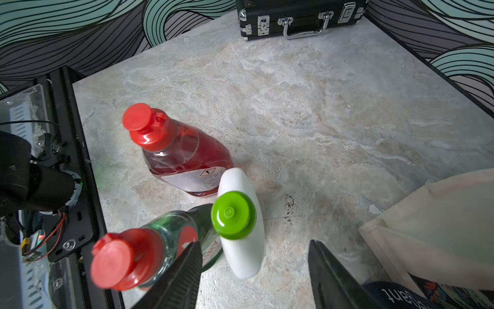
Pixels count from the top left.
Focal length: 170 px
A rope from the camera is just long enough to reach the red bottle at [187, 159]. Would it reach the white bottle at [235, 211] too?
yes
When packing items in order from the camera's right side to its left side, would the gripper be packed before the red bottle at [187, 159]?
yes
With focus locked on the white bottle at [235, 211], does the red bottle at [187, 159] sit in front of the focus or behind the focus?
behind the focus
Which of the red bottle at [187, 159] or the white bottle at [235, 211] leaves more empty space between itself and the bottom of the image?
the red bottle
